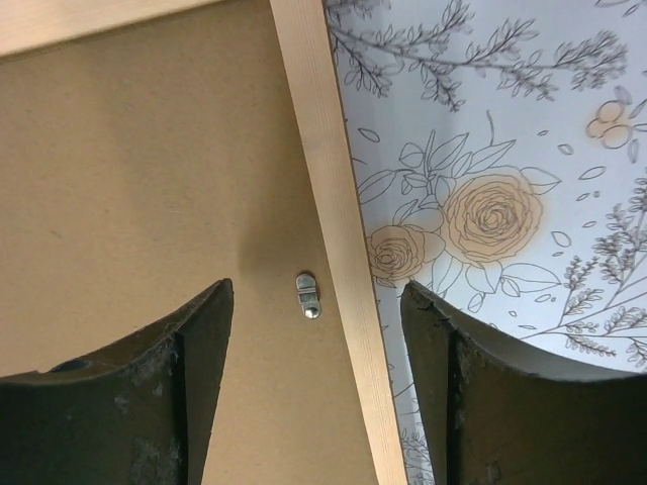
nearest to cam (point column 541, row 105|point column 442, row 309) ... point column 442, row 309
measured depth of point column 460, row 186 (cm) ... 15.3
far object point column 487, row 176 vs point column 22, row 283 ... point column 22, row 283
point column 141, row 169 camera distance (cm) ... 15.6
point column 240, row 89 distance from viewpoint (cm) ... 14.2
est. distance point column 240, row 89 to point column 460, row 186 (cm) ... 9.0
